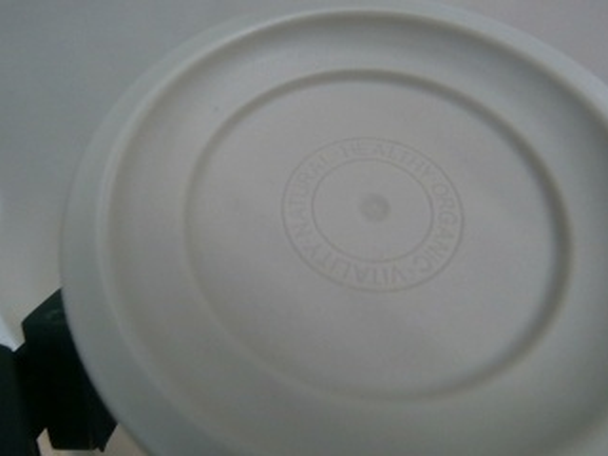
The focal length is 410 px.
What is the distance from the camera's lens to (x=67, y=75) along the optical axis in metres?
0.092

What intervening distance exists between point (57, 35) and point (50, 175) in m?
0.033

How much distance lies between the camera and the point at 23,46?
0.270 feet

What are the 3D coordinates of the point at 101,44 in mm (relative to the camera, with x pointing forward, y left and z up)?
(94, 46, 42)

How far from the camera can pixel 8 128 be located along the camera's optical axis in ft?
0.287

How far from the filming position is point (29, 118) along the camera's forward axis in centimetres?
9.0

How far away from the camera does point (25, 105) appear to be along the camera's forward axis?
8.8 centimetres

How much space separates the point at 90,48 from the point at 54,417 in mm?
76

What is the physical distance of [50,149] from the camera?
9.7 centimetres

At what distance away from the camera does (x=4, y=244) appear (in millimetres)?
97

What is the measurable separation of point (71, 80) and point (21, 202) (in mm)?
31

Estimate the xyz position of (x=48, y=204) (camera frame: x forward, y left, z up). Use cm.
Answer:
(10.3, 6.4, 0.6)

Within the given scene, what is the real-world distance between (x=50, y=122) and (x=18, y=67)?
0.014 metres

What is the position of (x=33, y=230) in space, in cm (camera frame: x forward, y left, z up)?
(10.3, 6.8, -0.1)

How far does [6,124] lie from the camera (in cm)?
8.7

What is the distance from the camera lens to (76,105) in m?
0.097
